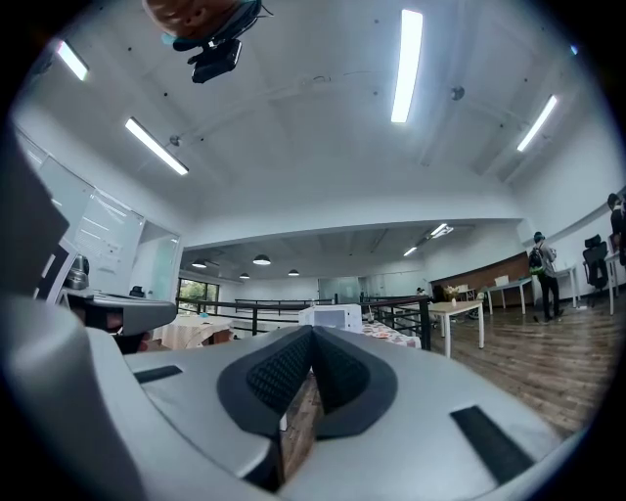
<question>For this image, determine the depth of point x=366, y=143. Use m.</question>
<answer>2.01 m, roughly.</answer>
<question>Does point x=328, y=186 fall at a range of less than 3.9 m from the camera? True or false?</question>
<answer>true</answer>
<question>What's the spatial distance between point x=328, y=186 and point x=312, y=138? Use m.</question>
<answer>My estimate is 0.80 m.</answer>
